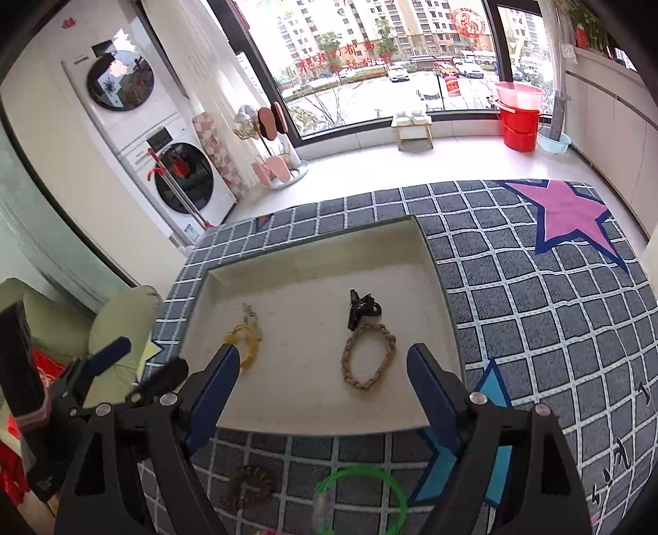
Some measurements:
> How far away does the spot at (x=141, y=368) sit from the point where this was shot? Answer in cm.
About 31.3 centimeters.
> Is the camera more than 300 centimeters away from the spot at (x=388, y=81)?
nope
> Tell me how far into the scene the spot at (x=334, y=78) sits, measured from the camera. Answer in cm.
Approximately 138.2 centimeters.
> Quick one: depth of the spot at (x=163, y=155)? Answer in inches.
I'd say 45.8 inches.
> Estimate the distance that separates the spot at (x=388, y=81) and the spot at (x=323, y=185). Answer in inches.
About 37.0 inches apart.
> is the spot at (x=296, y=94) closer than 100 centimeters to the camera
nope
